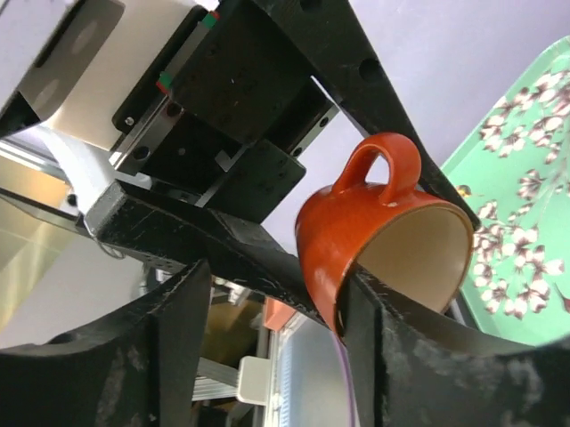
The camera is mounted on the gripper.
Between the surface at x=134, y=374 and the surface at x=485, y=193, the one more in the foreground is the surface at x=134, y=374.
In camera coordinates, the surface at x=318, y=260 has a depth of 139 mm.
Judging by eye, the surface at x=480, y=144 is 601 mm from the camera.
